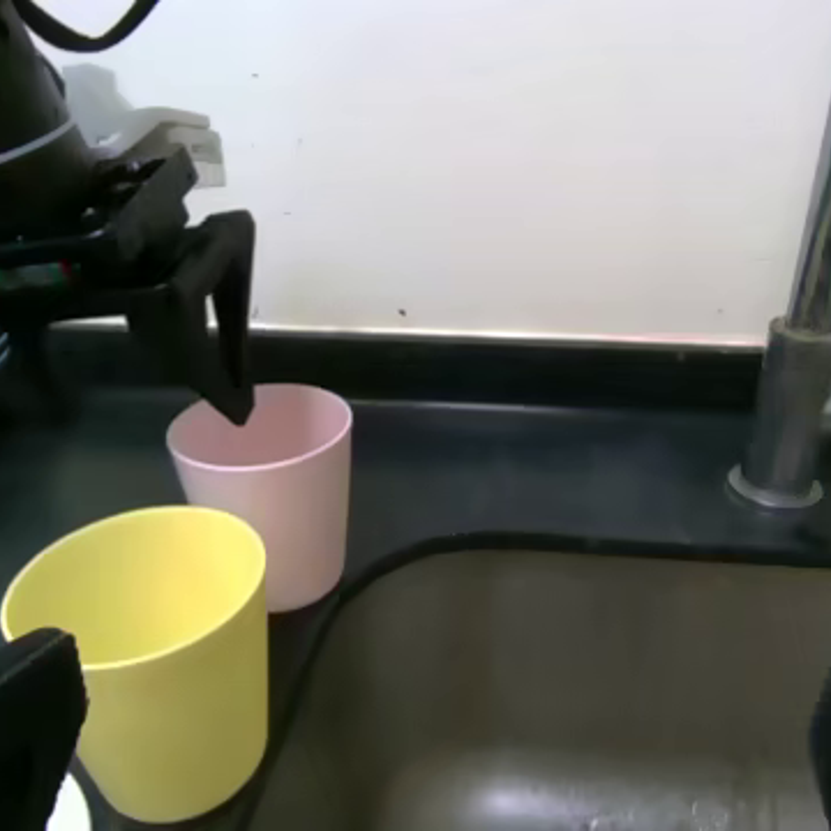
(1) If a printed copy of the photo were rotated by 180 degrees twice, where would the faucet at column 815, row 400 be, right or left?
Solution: Right
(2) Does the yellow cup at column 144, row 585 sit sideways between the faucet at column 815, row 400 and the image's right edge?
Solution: No
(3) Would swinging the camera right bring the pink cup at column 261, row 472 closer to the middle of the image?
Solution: No
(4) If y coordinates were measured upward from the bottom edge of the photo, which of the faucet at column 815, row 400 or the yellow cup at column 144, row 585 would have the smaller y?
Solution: The yellow cup
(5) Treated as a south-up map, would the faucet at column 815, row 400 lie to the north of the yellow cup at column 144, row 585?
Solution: No
